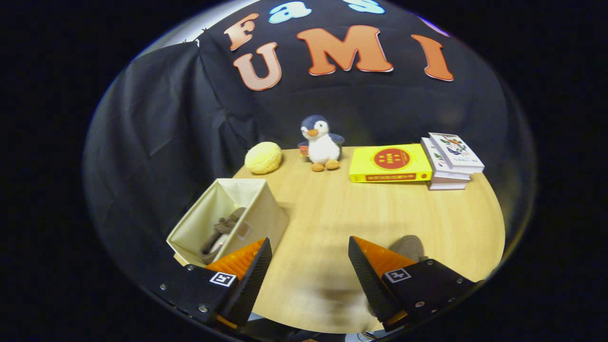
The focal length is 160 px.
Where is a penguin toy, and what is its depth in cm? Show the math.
Pixel: (320, 142)
Endpoints: (307, 146), (343, 138)
Size in the image = sqrt((343 - 307)**2 + (146 - 138)**2) = 37 px
True size ~ 13.4 cm
Distance from the camera = focal length * true size / size in the image = 160 * 13.4 / 37 = 57.9 cm
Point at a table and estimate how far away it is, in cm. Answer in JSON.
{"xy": [333, 213], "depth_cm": 42.0}
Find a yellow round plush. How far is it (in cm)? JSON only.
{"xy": [263, 157], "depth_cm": 60.7}
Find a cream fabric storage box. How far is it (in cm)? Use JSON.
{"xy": [266, 213], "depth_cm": 32.6}
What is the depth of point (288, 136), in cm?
89.3
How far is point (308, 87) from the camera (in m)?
0.616
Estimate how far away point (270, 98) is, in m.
0.735
